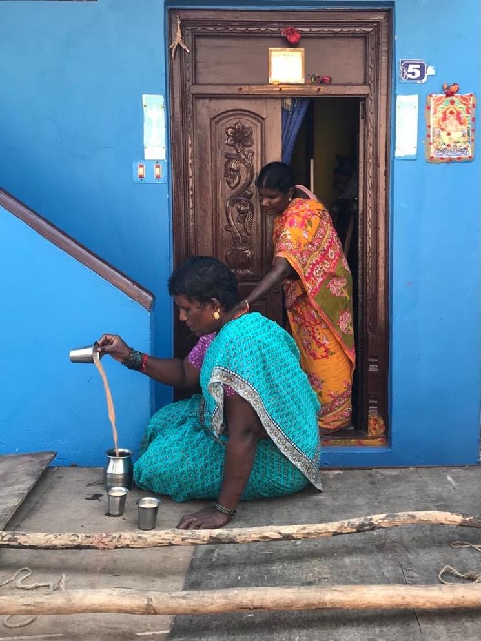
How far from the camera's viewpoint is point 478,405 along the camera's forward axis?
4.55m

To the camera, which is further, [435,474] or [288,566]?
[435,474]

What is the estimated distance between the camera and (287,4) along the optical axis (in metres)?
4.30

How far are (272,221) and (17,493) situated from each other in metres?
2.22

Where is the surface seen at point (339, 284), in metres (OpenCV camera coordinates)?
(0.60, -0.22, 4.57)

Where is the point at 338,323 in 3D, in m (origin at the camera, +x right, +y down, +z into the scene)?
(0.60, 0.02, 4.57)

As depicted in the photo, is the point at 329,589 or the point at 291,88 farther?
the point at 291,88

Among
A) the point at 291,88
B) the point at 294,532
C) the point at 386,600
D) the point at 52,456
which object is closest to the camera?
the point at 386,600

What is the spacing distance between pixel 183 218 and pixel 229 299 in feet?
4.11

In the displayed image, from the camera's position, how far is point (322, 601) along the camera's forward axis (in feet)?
7.93

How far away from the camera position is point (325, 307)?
4.51m

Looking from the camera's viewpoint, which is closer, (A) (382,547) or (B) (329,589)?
(B) (329,589)

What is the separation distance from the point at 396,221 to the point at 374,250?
23 cm

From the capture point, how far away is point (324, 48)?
4.41m

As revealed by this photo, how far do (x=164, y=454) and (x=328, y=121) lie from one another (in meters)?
3.69

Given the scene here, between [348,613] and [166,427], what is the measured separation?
57.1 inches

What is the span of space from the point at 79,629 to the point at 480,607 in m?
1.36

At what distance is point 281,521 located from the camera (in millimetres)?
3252

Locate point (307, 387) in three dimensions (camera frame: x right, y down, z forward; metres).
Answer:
(0.31, 0.31, 3.49)

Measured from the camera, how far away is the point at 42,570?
2867mm

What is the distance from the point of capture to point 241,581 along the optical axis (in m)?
2.78

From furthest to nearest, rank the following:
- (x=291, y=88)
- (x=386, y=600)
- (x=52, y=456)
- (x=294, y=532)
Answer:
(x=291, y=88) → (x=52, y=456) → (x=294, y=532) → (x=386, y=600)

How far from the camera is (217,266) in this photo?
3373 millimetres
